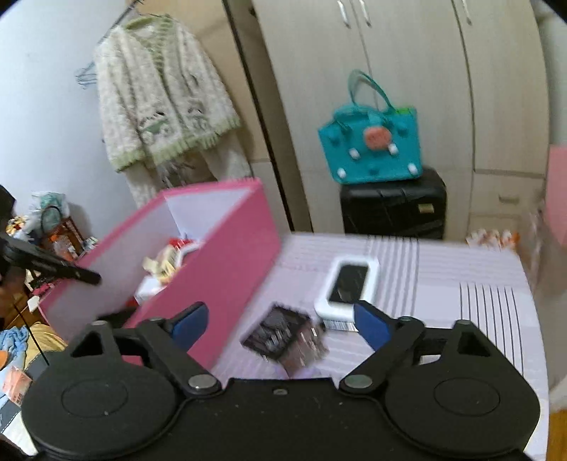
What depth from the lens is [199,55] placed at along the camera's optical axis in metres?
0.87

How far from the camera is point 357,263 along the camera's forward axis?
1.034 ft

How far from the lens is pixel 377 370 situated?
60 mm

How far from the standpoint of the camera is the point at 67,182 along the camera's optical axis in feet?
3.49

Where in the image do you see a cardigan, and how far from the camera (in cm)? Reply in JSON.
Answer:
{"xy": [159, 92], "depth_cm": 81.4}

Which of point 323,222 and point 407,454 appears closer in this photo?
point 407,454

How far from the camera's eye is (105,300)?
12.73 inches

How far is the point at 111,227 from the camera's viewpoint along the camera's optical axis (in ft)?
4.43

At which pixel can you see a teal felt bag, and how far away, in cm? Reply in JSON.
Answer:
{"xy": [370, 142], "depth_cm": 69.5}

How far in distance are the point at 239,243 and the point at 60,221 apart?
1274 mm

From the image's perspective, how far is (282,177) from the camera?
3.631ft

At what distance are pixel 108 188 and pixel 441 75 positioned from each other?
1.71 meters

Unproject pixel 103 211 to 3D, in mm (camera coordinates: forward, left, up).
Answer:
(1292, 1032, 200)

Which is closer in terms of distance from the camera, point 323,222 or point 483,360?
point 483,360

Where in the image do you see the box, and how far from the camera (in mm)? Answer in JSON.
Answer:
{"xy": [212, 270], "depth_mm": 250}

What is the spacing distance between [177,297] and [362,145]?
0.72 metres

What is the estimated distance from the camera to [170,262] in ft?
1.22

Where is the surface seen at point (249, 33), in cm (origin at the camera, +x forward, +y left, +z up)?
(78.0, 11.5, 83.4)

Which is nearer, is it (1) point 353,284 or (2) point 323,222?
(1) point 353,284

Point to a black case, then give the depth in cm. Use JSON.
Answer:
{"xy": [393, 206], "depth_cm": 76.1}

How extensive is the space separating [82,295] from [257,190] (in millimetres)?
287
